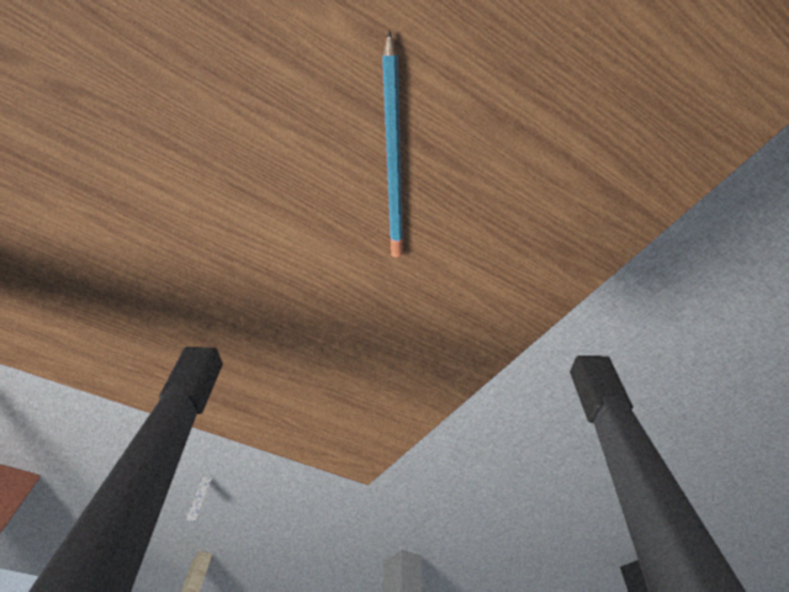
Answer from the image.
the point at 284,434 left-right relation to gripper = left
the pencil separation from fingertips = 16 cm
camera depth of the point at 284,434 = 44 cm
